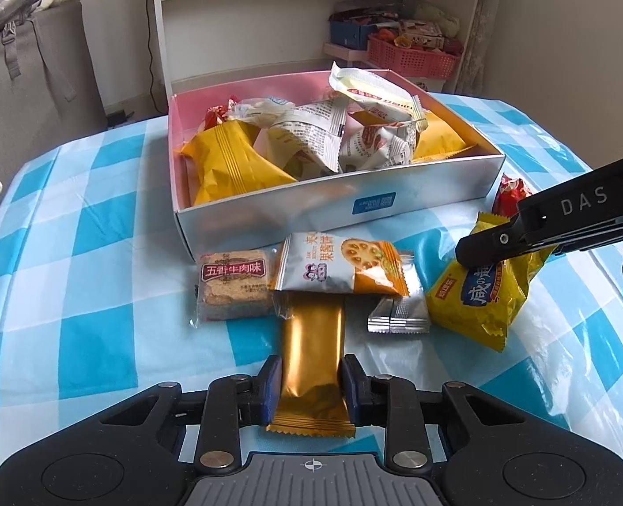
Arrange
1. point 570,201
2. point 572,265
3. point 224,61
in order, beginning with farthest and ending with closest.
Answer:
1. point 224,61
2. point 572,265
3. point 570,201

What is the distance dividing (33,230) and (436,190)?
1.122ft

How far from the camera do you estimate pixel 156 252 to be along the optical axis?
207 millimetres

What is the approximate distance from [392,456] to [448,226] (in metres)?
0.21

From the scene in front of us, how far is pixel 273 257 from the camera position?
203 millimetres

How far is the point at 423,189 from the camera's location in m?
0.23

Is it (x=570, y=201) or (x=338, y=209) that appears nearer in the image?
(x=570, y=201)

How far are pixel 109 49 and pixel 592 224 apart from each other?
48.74 inches

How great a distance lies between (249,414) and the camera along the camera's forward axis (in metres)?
0.09

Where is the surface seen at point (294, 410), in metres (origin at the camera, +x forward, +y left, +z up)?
(0.133, 0.008, -0.069)

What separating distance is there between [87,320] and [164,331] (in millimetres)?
58

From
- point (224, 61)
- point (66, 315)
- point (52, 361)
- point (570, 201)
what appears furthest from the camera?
point (224, 61)

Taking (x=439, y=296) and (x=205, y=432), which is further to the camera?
(x=439, y=296)

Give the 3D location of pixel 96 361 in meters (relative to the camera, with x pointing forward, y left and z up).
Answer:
(0.153, 0.125, -0.059)

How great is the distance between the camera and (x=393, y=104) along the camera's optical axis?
0.24 m

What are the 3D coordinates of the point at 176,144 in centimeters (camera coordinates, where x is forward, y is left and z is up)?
(24.2, 10.9, 8.9)

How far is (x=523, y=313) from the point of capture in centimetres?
18.6

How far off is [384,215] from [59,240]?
257 millimetres

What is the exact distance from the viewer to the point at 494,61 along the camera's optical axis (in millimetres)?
913

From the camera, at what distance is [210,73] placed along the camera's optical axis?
1084 millimetres

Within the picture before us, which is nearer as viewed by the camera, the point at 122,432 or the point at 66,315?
the point at 122,432

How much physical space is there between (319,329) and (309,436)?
0.171 feet

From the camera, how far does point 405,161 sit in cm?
21.4
